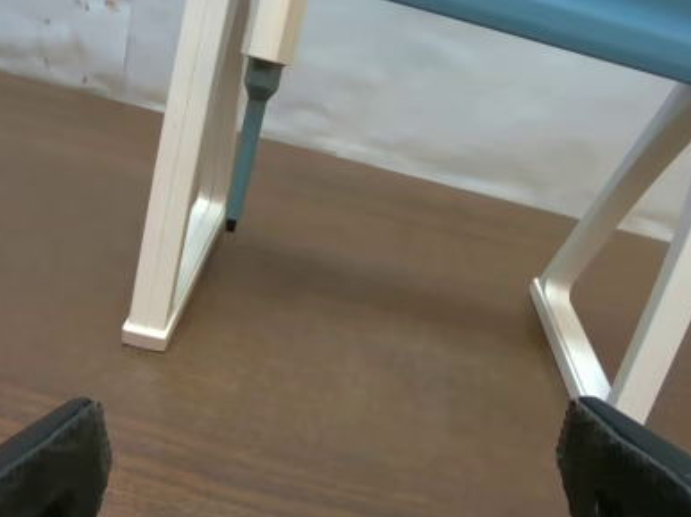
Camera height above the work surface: 25.2cm
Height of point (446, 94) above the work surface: 9.2cm
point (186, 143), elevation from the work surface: 11.9cm
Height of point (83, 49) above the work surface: 4.3cm
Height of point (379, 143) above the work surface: 2.4cm
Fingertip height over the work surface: 17.7cm
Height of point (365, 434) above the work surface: 0.0cm
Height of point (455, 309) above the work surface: 0.0cm
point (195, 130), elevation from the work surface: 12.7cm
